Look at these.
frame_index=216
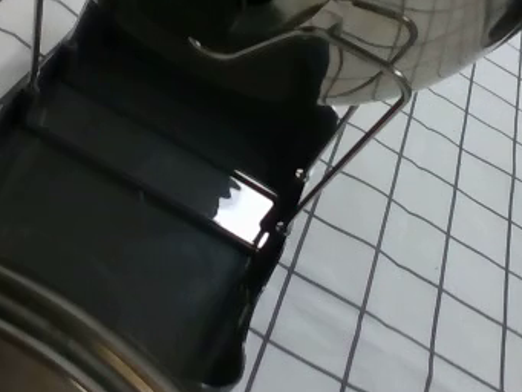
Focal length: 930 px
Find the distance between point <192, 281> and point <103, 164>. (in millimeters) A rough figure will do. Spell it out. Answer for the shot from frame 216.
sixty-nine millimetres
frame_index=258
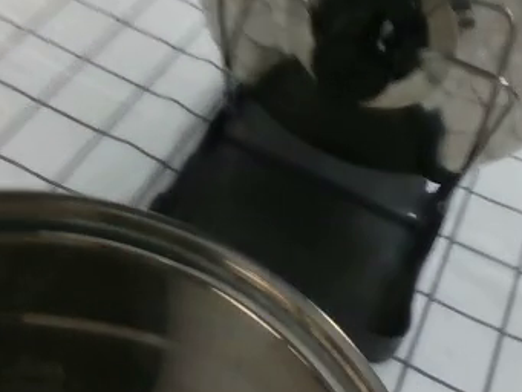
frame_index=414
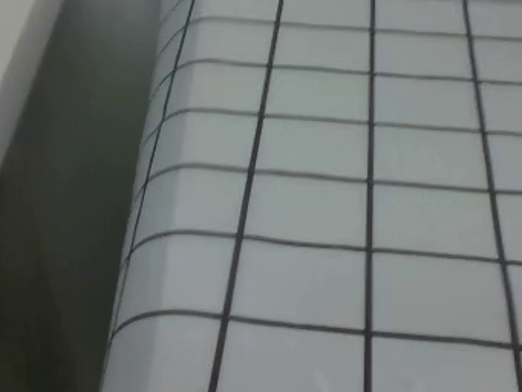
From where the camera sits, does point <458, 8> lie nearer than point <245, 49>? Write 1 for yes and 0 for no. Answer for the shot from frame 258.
1
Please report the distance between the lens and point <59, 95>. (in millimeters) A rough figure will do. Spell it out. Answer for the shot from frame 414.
six hundred fifteen millimetres
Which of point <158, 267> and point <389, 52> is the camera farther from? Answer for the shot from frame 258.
point <389, 52>
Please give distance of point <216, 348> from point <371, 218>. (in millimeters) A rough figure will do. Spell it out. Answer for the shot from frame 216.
one hundred sixty-four millimetres
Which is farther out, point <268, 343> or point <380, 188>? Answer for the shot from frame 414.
point <380, 188>
